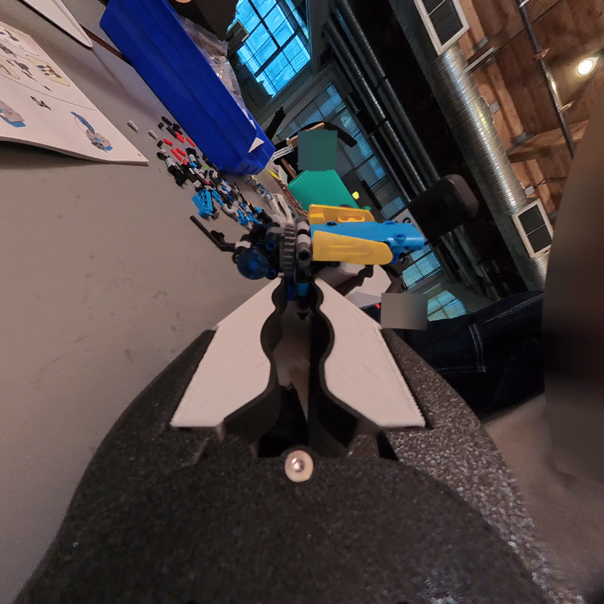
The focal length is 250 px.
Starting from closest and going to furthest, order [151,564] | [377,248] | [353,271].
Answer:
[151,564] → [377,248] → [353,271]

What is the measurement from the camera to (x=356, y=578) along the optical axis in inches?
1.52

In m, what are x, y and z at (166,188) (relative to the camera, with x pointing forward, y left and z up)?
(0.276, 0.148, 0.123)

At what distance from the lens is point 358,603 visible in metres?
0.037

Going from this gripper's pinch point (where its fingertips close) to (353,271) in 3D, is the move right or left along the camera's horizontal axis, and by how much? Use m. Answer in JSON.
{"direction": "right", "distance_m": 0.037}

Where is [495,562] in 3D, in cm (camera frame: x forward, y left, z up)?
(4.0, -3.1, -4.1)

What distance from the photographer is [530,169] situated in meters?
3.433

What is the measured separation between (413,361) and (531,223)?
4351mm

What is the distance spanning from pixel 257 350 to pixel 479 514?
0.065 m

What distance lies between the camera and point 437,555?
41mm

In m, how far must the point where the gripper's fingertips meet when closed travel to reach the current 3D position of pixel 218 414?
0.100

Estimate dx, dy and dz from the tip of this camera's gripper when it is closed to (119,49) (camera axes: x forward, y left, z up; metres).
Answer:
(0.257, 0.295, 0.393)

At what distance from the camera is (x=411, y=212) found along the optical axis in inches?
10.01

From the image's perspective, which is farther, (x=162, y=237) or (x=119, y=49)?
(x=119, y=49)

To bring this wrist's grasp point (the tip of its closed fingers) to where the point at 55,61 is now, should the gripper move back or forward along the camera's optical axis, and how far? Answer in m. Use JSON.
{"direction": "forward", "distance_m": 0.088}

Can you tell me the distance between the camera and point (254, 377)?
0.075 meters

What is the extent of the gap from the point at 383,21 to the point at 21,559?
551.2cm

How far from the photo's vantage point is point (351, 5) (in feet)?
12.526

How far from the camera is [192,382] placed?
0.241ft

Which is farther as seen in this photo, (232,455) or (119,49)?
(119,49)

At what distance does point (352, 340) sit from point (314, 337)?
29.3 cm

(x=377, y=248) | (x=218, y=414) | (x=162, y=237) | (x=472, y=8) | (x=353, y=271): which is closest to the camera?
(x=218, y=414)

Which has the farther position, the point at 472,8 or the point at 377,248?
the point at 472,8

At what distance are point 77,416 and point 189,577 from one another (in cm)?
10.1

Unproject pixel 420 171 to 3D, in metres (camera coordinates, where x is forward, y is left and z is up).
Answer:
(4.778, -2.233, 2.465)

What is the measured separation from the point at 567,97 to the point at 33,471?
170.83 inches

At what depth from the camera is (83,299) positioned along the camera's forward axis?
0.439ft
